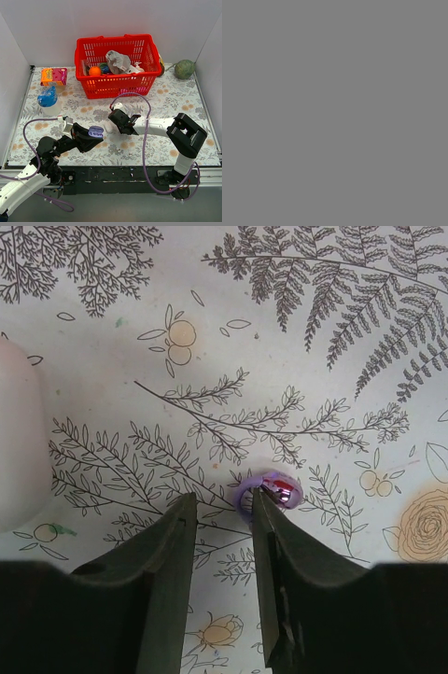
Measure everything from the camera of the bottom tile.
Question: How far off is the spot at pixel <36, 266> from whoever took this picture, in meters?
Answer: The spot at pixel <36, 266> sits about 0.123 meters away.

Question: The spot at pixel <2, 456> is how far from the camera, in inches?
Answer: Somewhere near 4.4 inches.

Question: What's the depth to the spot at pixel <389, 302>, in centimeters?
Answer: Estimated at 15.2 centimeters.

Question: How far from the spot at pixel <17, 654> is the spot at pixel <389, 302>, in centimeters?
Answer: Close to 16.9 centimeters.

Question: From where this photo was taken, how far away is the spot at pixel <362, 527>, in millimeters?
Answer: Roughly 174 millimeters from the viewpoint.

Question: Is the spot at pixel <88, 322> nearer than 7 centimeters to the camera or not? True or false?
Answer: False.

